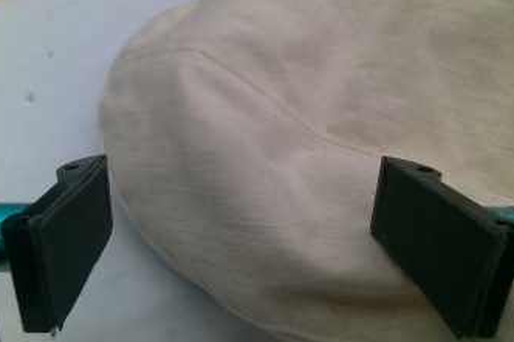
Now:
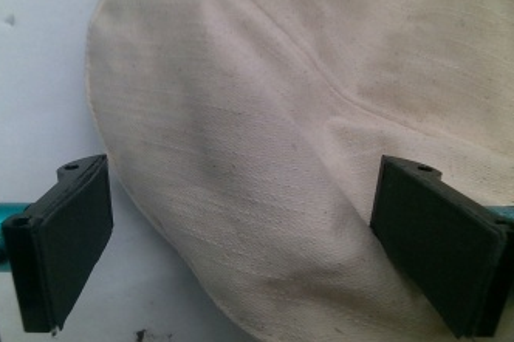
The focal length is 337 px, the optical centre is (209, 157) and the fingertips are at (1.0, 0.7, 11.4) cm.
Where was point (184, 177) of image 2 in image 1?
[187, 212]
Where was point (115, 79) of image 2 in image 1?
[123, 142]
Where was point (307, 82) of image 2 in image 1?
[278, 124]
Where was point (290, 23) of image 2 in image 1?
[257, 79]
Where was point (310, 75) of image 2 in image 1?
[280, 118]
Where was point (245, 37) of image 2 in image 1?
[218, 93]
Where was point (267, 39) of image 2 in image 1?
[236, 92]
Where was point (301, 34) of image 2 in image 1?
[268, 87]
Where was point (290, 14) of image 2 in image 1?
[256, 72]
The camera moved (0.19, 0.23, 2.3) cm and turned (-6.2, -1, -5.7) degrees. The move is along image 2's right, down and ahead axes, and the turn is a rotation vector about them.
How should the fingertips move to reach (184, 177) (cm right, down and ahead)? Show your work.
In image 1: (187, 212)
Lens distortion: small
Corrected for the turn = (187, 212) rotated by (6.2, 1, 5.7) degrees = (190, 173)
Parallax in x = 190 − 184 = 6 px, too small to triangulate
Depth ≈ 9.0 cm
Right of the camera = (x − centre x) × depth / focal length = (184 − 209) × 9.0 / 337 = -0.7 cm
Down from the camera = (y − centre y) × depth / focal length = (177 − 157) × 9.0 / 337 = 0.5 cm
From the fingertips = (right, down, depth) − fingertips = (-0.7, 0.5, 9.0) − (1.0, 0.7, 11.4) = (-1.7, -0.2, -2.4) cm
If I closed now, would that point be between the fingertips? yes
